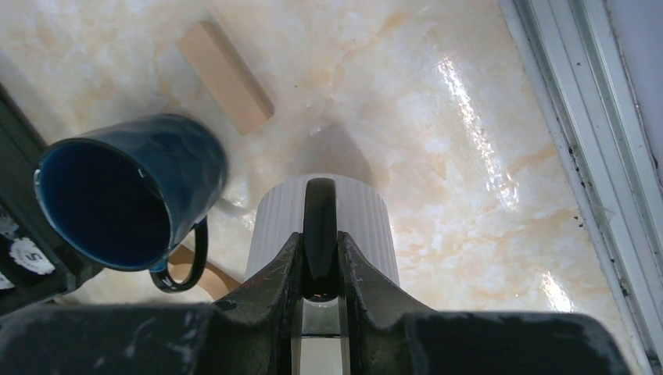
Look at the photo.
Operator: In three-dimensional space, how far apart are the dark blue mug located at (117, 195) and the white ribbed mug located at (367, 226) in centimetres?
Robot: Approximately 19.1 cm.
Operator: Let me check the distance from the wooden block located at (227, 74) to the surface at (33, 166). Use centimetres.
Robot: Approximately 18.7 cm.
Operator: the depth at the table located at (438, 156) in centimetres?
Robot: Estimated at 23.9 cm.
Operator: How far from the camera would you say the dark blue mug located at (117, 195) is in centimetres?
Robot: Approximately 24.8 cm.
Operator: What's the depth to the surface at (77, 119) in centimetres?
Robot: That's 27.4 cm.
